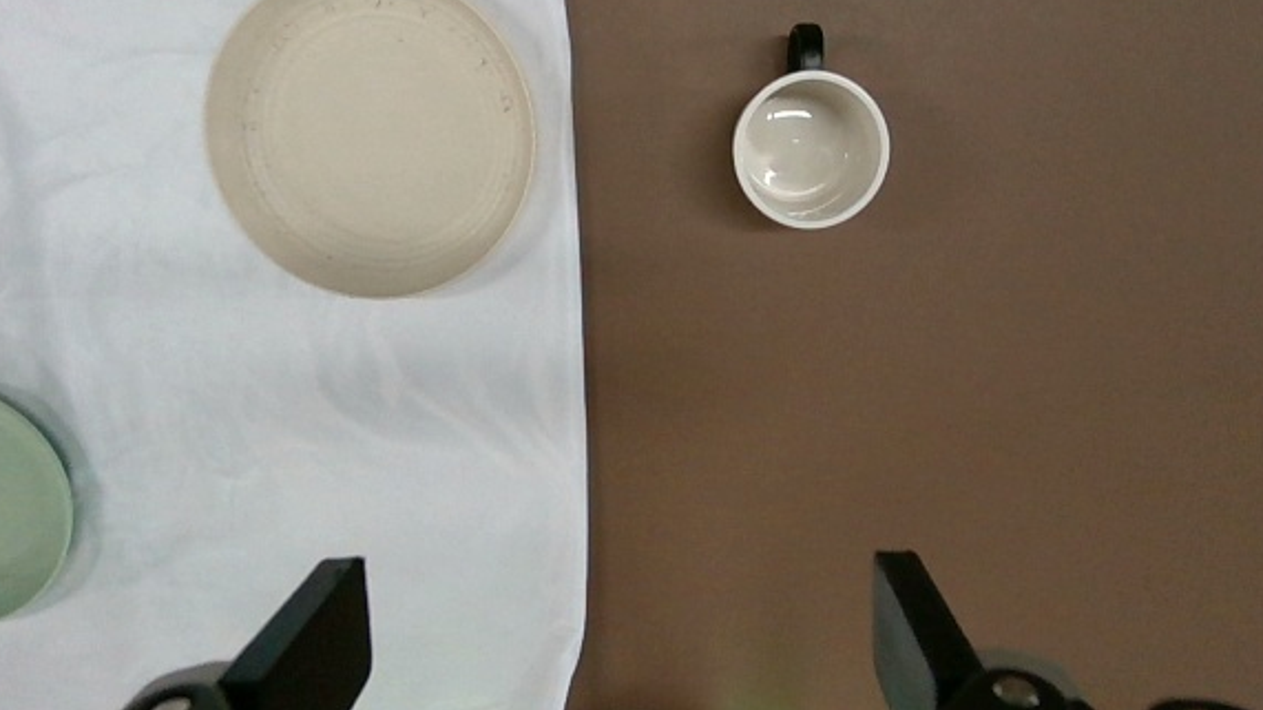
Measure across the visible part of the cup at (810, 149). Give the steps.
True span ≈ 10.5 cm
Edge pixels: (770, 218), (850, 83)
Apparent span = sqrt((850 - 770)^2 + (218 - 83)^2) = 157 px
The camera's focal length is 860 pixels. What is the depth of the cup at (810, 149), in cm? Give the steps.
Distance = focal length * true span / apparent span = 860 * 10.5 / 157 = 57.5 cm
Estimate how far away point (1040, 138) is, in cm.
59.9
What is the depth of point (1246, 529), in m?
0.65
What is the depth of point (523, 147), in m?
0.60
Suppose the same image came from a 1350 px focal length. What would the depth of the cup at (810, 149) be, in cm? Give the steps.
Distance = focal length * true span / apparent span = 1350 * 10.5 / 157 = 90.3 cm
